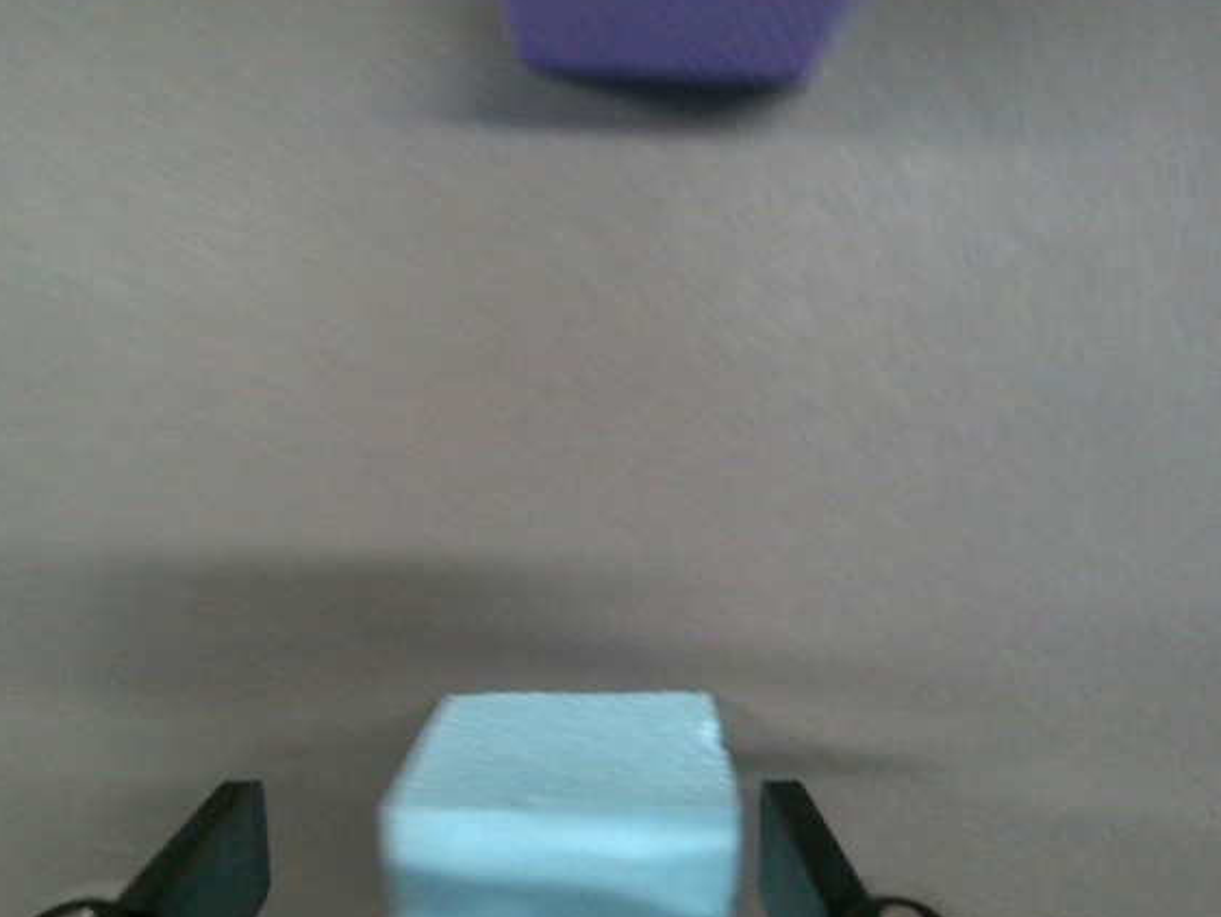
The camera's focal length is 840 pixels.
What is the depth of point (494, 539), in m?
0.19
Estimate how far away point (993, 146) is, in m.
0.18
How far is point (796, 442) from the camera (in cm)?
18.5
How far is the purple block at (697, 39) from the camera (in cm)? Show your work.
True size ≈ 6.2 cm
Edge pixels: (511, 39), (828, 39)
Size in the image = 828 − 511 = 317 px
Distance from the camera = focal length × true size / size in the image = 840 × 6.2 / 317 = 16.4 cm
